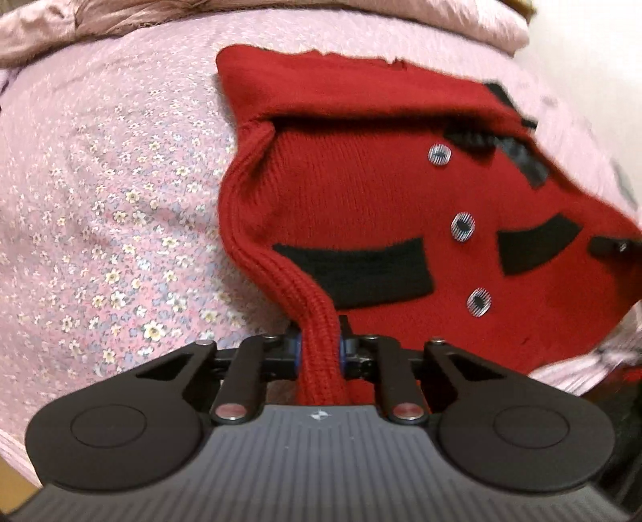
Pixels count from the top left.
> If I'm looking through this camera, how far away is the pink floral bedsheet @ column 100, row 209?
About 178 mm
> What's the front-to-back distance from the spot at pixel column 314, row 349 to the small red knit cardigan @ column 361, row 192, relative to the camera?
About 112 mm
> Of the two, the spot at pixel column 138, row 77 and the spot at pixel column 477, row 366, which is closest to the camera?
The spot at pixel column 477, row 366
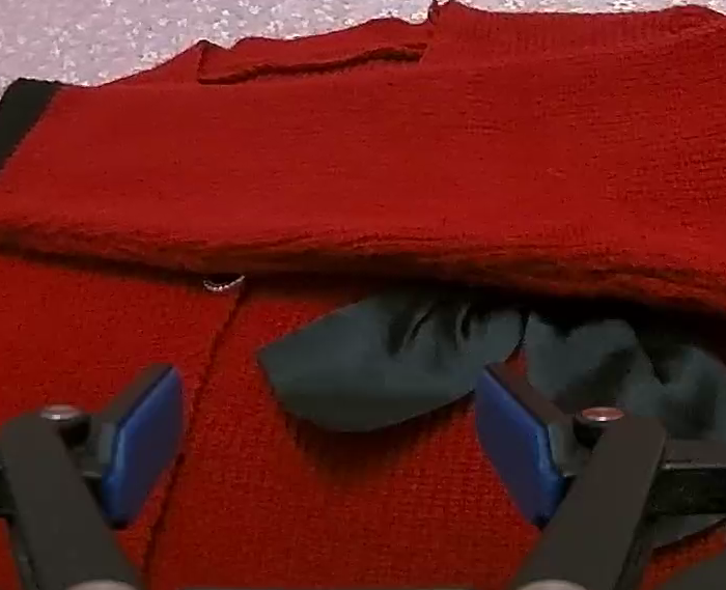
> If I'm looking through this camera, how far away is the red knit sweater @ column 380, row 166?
About 305 mm
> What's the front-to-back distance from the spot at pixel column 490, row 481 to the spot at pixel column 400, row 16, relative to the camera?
About 190 mm
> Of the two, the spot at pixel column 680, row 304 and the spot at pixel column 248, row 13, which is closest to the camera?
The spot at pixel column 680, row 304
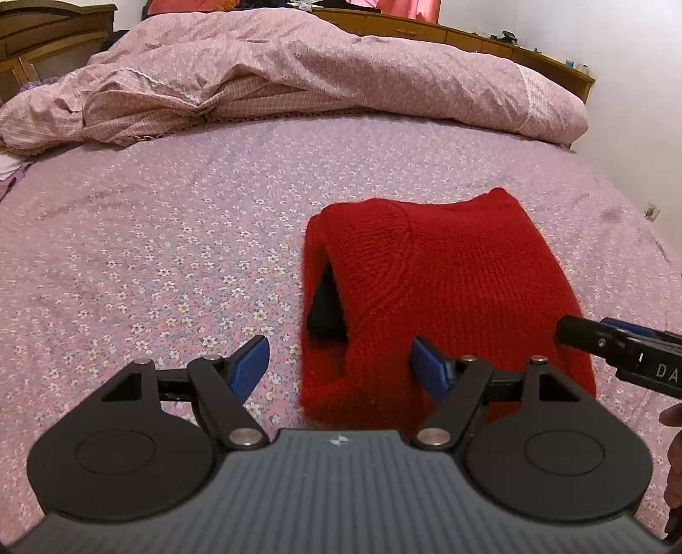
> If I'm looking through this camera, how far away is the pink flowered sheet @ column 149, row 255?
About 294 mm
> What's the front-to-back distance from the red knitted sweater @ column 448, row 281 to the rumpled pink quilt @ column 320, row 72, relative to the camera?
About 381 mm
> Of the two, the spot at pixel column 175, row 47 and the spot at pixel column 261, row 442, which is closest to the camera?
The spot at pixel column 261, row 442
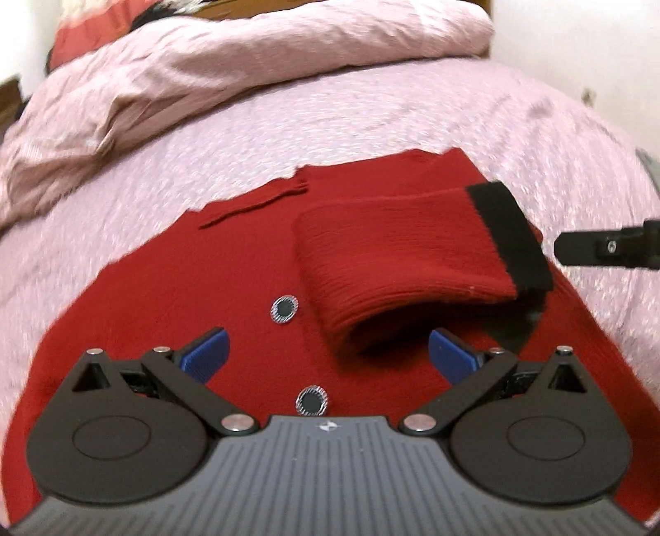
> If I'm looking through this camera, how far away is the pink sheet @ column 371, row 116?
About 441 mm
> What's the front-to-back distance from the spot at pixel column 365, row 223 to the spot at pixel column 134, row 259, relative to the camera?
About 65 mm
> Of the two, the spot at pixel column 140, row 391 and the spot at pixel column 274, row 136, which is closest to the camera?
The spot at pixel column 140, row 391
